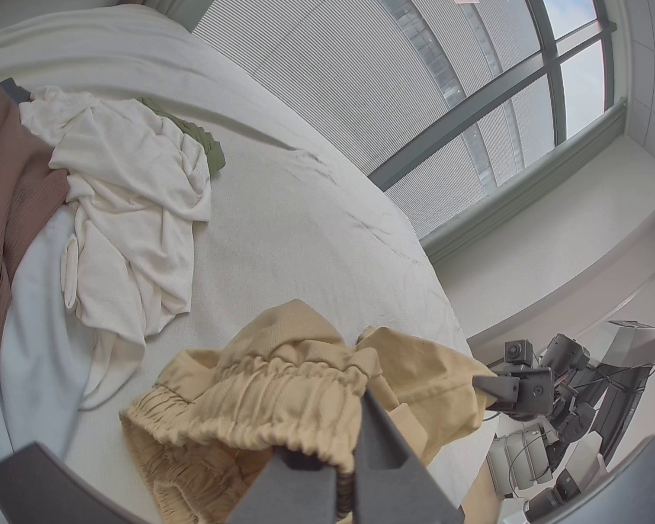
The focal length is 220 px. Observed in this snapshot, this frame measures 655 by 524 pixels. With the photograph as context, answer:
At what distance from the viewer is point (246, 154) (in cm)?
40.3

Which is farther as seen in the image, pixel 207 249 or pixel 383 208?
pixel 383 208

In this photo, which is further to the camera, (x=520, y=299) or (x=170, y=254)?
(x=520, y=299)

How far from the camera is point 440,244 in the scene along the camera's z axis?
184.4 centimetres

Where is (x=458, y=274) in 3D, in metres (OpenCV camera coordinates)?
(1.230, 0.110, 1.901)

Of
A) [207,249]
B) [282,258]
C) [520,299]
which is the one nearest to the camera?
[207,249]

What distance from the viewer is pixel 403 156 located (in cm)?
134.1

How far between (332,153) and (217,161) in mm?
783

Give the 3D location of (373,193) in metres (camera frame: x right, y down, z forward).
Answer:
(0.236, -0.357, 1.117)

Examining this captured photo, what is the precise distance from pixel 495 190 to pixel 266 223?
1.984m

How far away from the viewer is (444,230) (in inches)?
68.88

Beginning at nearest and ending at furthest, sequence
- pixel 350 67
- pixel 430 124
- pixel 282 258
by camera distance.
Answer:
pixel 282 258 < pixel 350 67 < pixel 430 124

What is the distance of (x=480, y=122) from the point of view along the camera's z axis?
111.1 cm

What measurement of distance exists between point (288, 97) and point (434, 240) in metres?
1.531

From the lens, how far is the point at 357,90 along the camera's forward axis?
40.27 inches

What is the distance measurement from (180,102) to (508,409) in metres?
0.658

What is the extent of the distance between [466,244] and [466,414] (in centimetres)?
210.7

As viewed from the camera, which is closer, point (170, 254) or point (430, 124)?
point (170, 254)

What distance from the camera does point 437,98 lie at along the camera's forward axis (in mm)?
1094

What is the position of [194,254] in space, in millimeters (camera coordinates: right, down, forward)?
(-141, -9, 218)

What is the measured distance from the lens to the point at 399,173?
136.4 cm

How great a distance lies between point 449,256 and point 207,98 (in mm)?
2151

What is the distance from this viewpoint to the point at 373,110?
1.127m
